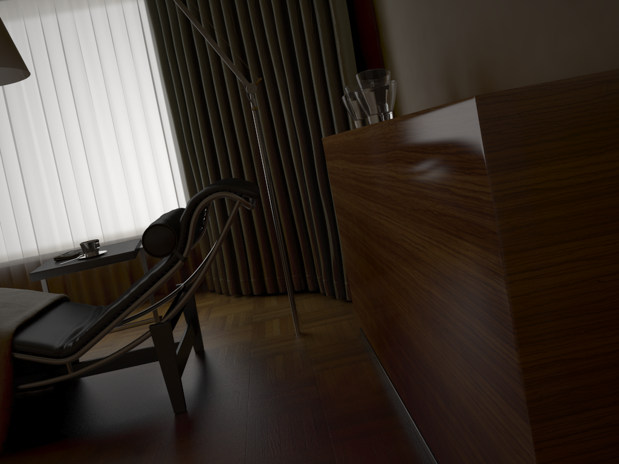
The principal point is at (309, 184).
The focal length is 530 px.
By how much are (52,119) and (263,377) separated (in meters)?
2.49

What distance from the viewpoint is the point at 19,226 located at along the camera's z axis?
363 centimetres

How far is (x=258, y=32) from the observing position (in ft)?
9.98

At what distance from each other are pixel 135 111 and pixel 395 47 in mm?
2007

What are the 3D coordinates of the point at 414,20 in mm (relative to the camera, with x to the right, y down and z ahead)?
(425, -664, 2164)

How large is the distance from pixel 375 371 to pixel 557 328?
1.42 m

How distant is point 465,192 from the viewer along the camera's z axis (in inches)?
29.5

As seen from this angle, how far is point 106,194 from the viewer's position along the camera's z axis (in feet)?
12.1

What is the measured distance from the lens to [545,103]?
0.66m

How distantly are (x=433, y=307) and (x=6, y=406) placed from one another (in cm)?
165

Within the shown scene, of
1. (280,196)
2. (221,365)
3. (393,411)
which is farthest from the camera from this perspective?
(280,196)

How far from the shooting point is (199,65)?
3418 mm

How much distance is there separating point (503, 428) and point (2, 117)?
378cm

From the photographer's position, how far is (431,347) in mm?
1112

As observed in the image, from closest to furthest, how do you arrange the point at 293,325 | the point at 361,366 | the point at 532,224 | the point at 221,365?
the point at 532,224, the point at 361,366, the point at 221,365, the point at 293,325

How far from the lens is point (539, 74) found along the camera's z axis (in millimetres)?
1321

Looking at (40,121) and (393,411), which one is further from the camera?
(40,121)

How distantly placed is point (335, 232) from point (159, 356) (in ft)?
4.05

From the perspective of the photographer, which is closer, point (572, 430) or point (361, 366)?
point (572, 430)

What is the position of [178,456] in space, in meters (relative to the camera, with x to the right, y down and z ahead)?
(-0.41, 0.85, 1.67)

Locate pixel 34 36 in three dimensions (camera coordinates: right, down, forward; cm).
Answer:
(-186, -100, 360)

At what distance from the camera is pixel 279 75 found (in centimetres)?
300
